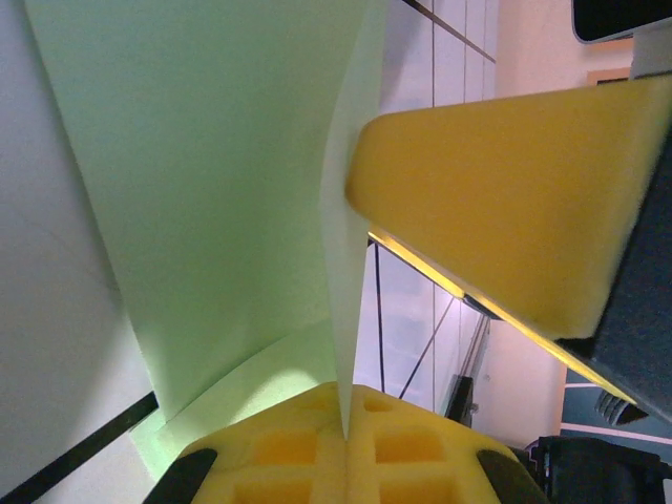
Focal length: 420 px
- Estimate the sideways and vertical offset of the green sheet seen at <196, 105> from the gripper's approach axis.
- 3.0 centimetres to the left and 6.2 centimetres up
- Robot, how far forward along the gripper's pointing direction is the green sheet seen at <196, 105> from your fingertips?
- about 2.0 centimetres
